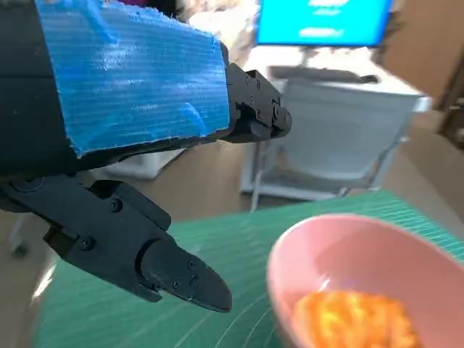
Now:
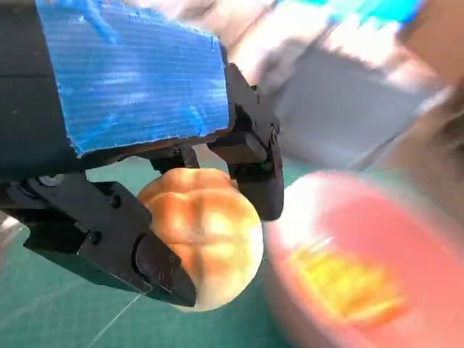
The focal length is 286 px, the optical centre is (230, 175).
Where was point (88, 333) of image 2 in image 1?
out of view
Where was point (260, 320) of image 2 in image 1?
out of view
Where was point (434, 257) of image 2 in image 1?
[433, 280]
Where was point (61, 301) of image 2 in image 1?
out of view
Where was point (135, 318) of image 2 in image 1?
out of view
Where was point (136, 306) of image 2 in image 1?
out of view
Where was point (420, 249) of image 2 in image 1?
[419, 272]
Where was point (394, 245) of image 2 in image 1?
[393, 272]
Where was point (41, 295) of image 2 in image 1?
out of view
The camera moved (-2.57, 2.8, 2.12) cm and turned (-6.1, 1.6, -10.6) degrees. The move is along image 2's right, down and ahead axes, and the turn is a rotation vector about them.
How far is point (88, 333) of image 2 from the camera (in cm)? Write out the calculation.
Match in image 1: out of view, so can't triangulate
Estimated depth ≈ 21.4 cm
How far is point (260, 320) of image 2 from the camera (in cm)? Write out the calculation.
Match in image 1: out of view, so can't triangulate
Estimated depth ≈ 26.0 cm
